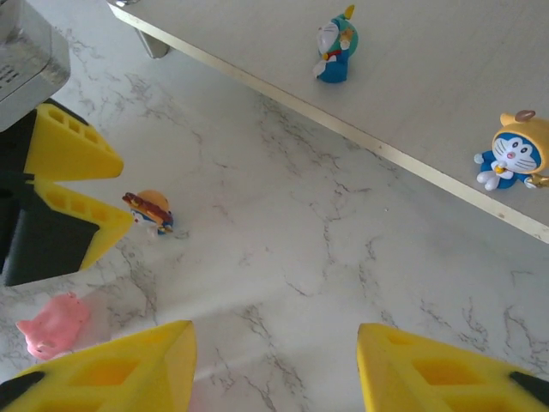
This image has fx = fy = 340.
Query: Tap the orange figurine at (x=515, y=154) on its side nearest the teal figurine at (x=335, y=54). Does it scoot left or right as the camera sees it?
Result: Right
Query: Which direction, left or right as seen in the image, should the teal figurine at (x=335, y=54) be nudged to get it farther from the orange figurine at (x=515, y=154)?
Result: Left
